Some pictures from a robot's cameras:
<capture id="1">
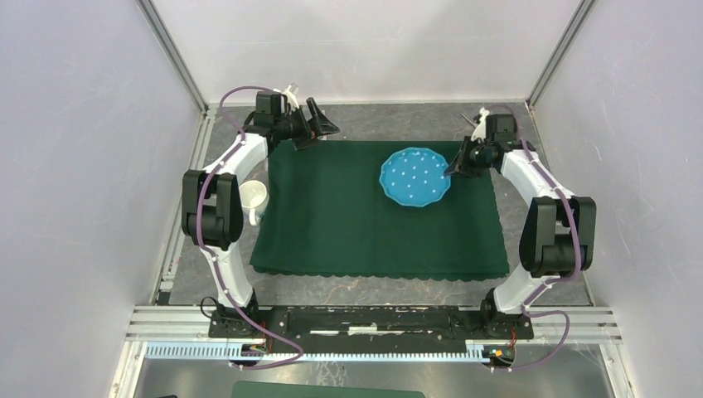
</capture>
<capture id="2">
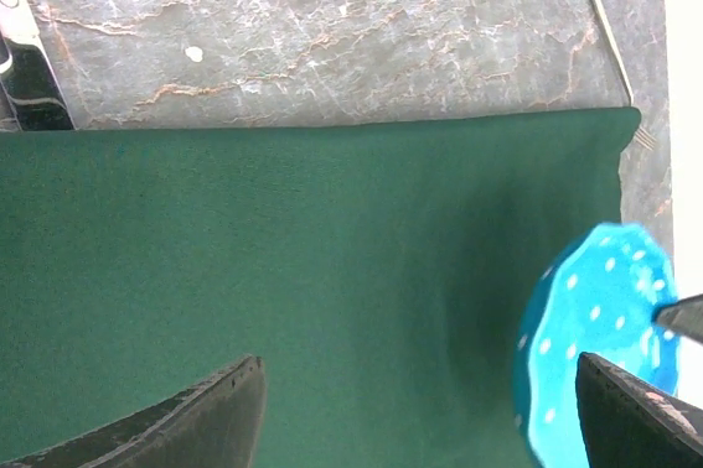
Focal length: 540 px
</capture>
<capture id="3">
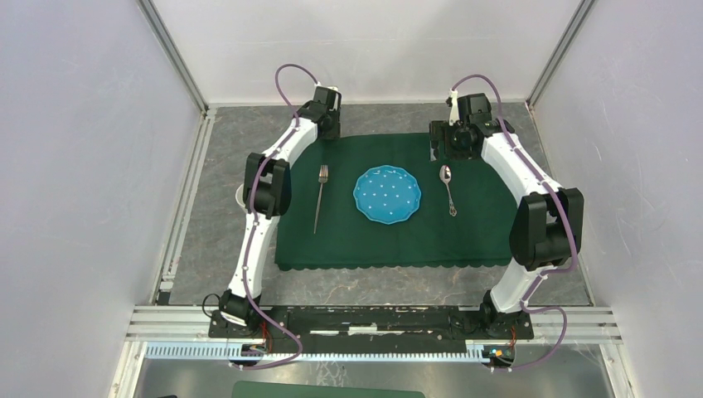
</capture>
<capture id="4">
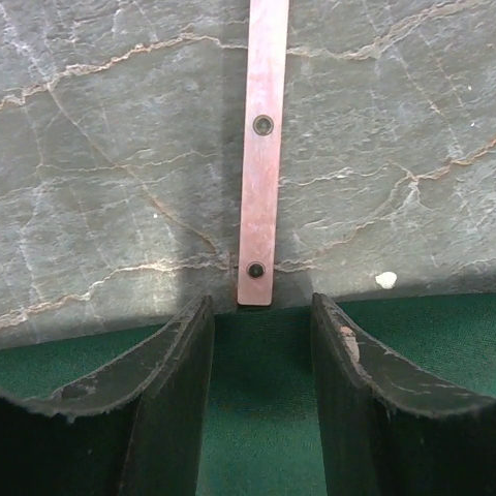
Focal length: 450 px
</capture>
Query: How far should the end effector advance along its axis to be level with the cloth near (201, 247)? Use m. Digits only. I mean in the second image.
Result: 0.09
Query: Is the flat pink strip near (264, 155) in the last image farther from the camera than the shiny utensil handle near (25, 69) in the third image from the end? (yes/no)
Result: No
